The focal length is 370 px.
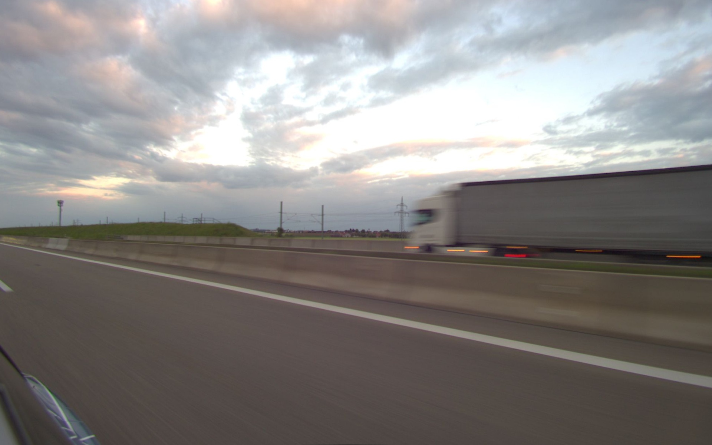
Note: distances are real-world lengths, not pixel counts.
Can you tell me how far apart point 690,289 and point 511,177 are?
13.5m

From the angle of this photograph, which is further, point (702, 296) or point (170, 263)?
point (170, 263)

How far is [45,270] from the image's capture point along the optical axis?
44.5 feet

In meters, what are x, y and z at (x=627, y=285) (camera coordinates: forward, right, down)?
(4.88, 3.66, 0.82)

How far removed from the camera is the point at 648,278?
4.76 metres

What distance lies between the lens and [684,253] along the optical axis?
13541 mm

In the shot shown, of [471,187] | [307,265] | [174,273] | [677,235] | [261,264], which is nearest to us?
[307,265]

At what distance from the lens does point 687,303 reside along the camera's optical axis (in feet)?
14.6

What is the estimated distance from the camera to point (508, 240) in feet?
56.4

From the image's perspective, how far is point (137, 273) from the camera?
471 inches

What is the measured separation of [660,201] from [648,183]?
0.76m

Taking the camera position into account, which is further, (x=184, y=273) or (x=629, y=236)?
(x=629, y=236)

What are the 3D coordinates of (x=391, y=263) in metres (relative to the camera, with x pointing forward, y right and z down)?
(7.46, 0.83, 0.82)

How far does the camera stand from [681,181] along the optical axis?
13.4m

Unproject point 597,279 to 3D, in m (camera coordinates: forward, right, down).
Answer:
(5.12, 3.42, 0.79)

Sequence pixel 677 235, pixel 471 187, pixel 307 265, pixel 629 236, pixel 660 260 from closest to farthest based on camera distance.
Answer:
pixel 660 260, pixel 307 265, pixel 677 235, pixel 629 236, pixel 471 187

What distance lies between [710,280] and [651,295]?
59cm

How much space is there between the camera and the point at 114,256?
18.3m

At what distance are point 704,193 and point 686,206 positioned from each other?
0.66 m

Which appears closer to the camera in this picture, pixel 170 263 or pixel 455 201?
pixel 170 263

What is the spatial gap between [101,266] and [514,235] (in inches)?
689

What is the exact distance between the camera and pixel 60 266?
14972 mm

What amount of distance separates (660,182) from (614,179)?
1410 millimetres
